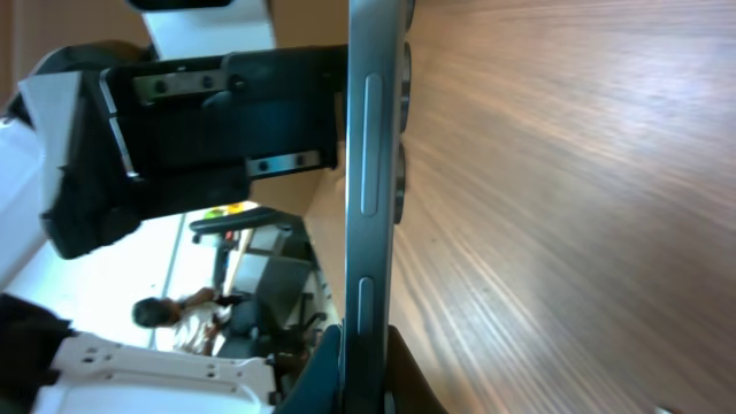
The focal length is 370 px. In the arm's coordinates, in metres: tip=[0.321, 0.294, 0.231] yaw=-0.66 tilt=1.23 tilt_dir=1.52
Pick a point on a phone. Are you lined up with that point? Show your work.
Phone: pixel (370, 173)
Spot straight below the gripper: (733, 370)
Gap right in the picture ≈ 0.042 m (measured parallel to the ground, though from here the point appears left of the landing spot)
Gap up in the picture ≈ 0.020 m
Picture right, in the arm's axes = (cos(yaw), sin(yaw)) = (cos(-0.66), sin(-0.66)) = (0.790, -0.613)
Picture up, in the arm's axes = (-sin(yaw), cos(yaw)) = (0.613, 0.790)
Move = gap right · picture right + gap up · picture up = 0.042 · (0.790, -0.613) + 0.020 · (0.613, 0.790) = (0.045, -0.010) m
New position = tip + move = (0.321, 0.294) + (0.045, -0.010) = (0.366, 0.284) m
Length of the move = √(0.045² + (-0.010)²) = 0.046 m
Lined up (within 0.02 m)? 0.046 ≥ 0.02, so no
